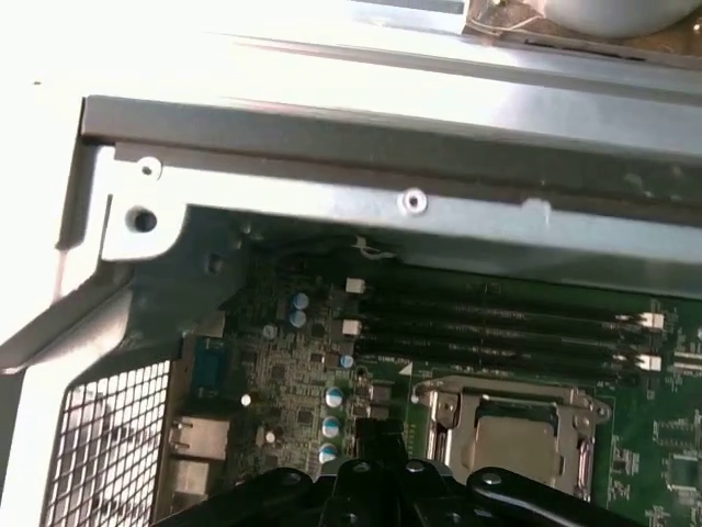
What's the extra depth of the surface at <134, 374> beyond the case wall at pixel <362, 144>? Use a full sentence.
The front-to-back separation from the case wall at pixel <362, 144> back to the surface at <134, 374> is 7.7 cm.
Find the distance between the surface at <439, 300> and the camera. Use a full sentence.
The estimated depth of the surface at <439, 300> from the camera is 22.7 cm.
Is the surface at <558, 368> less than 40 cm out from the lens?
Yes
